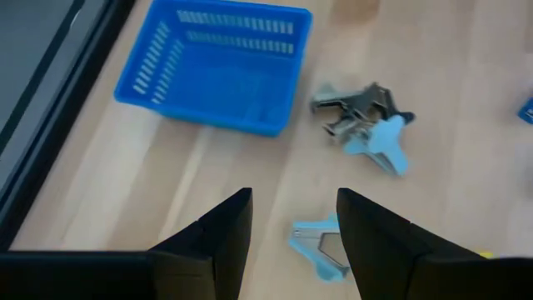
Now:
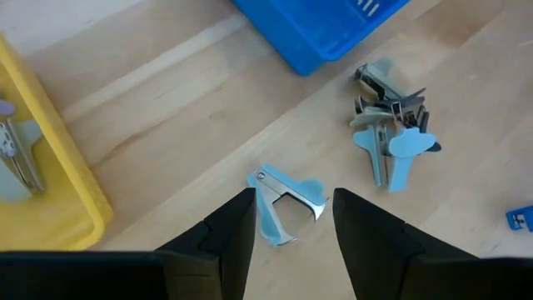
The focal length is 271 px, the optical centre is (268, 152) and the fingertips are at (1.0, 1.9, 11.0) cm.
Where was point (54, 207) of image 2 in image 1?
out of view
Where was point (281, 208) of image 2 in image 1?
[328, 250]
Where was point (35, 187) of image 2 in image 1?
out of view
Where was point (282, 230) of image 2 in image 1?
[339, 269]
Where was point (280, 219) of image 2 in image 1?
[333, 260]
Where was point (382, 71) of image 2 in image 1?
[328, 91]
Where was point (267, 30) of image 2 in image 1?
[230, 126]
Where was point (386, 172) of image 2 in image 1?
[387, 161]
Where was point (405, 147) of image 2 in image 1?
[384, 140]
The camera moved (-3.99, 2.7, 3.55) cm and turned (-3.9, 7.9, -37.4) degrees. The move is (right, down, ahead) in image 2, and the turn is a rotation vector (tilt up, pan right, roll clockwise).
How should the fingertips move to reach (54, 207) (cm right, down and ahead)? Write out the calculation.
Same point in image 1: out of view, so can't triangulate
Estimated depth ≈ 17.5 cm
Right of the camera ≈ -14.1 cm
Down from the camera ≈ 3.6 cm
From the fingertips = (right, down, depth) − fingertips = (-14.1, 3.6, 17.5) − (1.0, 1.9, 11.0) = (-15.1, 1.7, 6.5) cm
Is that point where the fingertips would close? no
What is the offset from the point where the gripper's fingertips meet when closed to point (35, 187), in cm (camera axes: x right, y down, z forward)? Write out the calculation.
Same point in image 1: out of view, so can't triangulate
Estimated depth ≈ 16.8 cm
Right of the camera ≈ -14.7 cm
Down from the camera ≈ 2.2 cm
From the fingertips = (right, down, depth) − fingertips = (-14.7, 2.2, 16.8) − (1.0, 1.9, 11.0) = (-15.7, 0.3, 5.8) cm
Is that point where the fingertips would close? no
